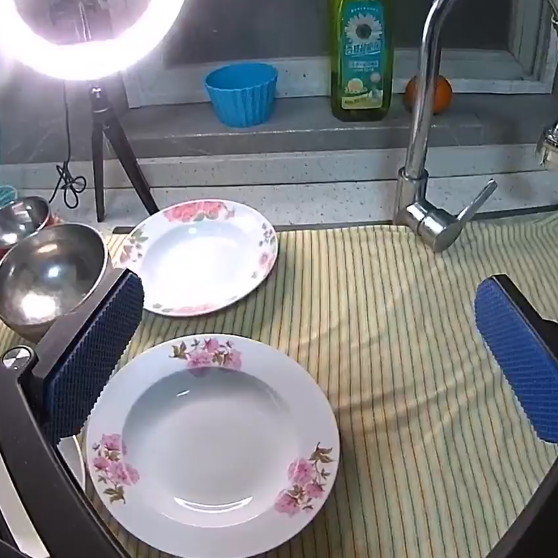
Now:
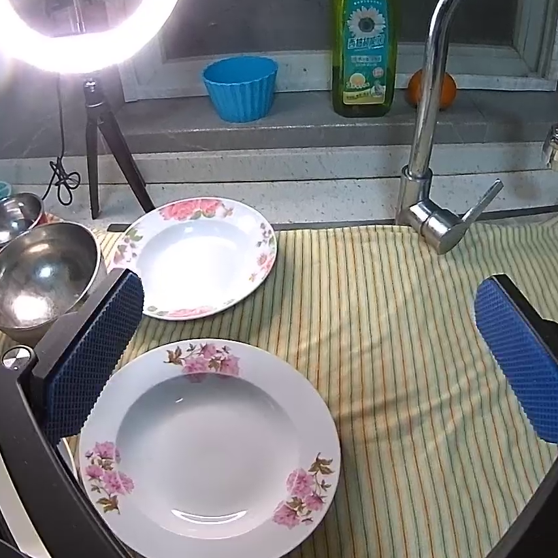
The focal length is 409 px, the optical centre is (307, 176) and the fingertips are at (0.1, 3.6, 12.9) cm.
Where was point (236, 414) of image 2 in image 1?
[238, 406]
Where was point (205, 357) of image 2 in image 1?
[209, 352]
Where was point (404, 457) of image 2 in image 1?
[401, 447]
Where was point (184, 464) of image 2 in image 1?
[188, 456]
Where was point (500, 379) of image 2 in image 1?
[495, 372]
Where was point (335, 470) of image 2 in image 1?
[334, 459]
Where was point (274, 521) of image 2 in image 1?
[275, 509]
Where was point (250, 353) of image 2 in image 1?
[252, 347]
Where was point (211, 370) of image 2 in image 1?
[214, 364]
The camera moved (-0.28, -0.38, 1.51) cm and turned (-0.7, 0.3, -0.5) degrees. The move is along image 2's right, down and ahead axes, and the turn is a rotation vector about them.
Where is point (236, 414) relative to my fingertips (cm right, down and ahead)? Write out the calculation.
Same point in image 1: (238, 406)
Lens distortion: too large to triangulate
Depth ≈ 28.2 cm
Right of the camera ≈ -5.6 cm
Down from the camera ≈ 19.0 cm
Offset = (right, down, depth) - fingertips = (-5.6, 19.0, 28.2) - (0.1, 3.6, 12.9) = (-5.7, 15.4, 15.3) cm
Between the fingers? no
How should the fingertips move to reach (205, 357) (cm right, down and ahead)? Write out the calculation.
Same point in image 1: (209, 352)
Lens distortion: too large to triangulate
Depth ≈ 30.6 cm
Right of the camera ≈ -8.4 cm
Down from the camera ≈ 15.0 cm
Offset = (right, down, depth) - fingertips = (-8.4, 15.0, 30.6) - (0.1, 3.6, 12.9) = (-8.5, 11.4, 17.7) cm
Between the fingers? no
